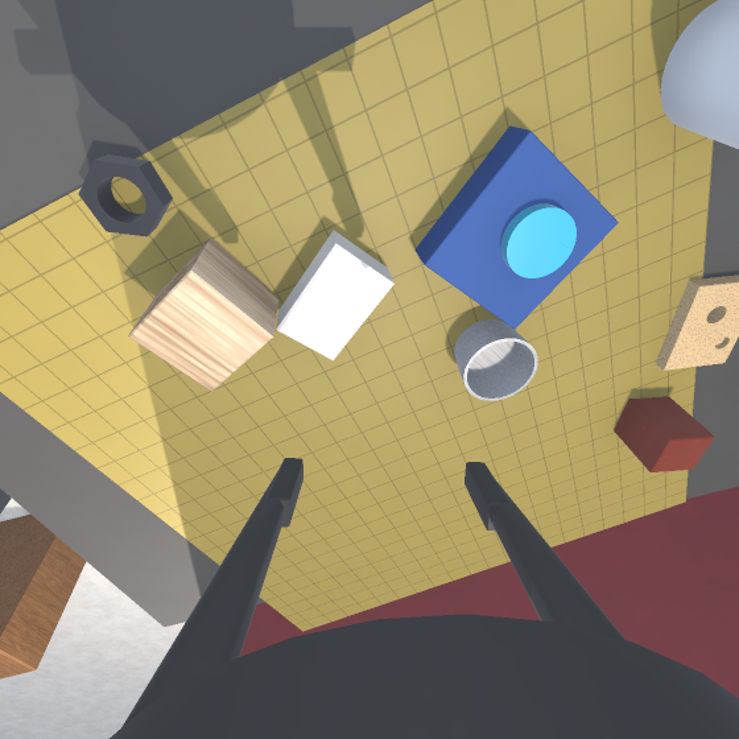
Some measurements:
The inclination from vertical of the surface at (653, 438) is 0°.
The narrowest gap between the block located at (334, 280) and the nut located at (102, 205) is 76 millimetres.
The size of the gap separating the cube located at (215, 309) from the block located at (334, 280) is 4 millimetres.
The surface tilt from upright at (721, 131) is 9°.
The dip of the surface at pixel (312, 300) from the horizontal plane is 0°.
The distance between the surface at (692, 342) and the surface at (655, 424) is 64 millimetres.
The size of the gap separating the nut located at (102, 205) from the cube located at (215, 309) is 22 millimetres.
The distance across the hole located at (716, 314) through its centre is 13 millimetres.
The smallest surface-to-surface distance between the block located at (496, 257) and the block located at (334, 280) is 19 millimetres.
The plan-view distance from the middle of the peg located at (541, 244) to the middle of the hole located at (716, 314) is 166 millimetres.
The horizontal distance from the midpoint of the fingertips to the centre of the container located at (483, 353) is 101 millimetres.
